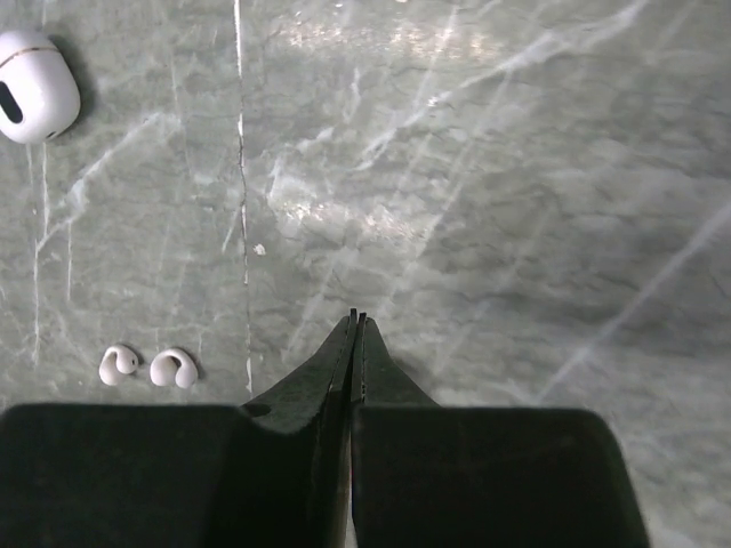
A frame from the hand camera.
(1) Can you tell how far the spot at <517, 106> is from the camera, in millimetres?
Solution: 150
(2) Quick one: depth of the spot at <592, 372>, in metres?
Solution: 0.172
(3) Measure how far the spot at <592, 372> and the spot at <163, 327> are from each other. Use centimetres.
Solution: 22.5
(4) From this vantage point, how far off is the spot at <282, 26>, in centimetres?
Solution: 17.2
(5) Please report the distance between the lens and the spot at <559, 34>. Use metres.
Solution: 0.139
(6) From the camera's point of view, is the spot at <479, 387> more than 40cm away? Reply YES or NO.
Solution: NO
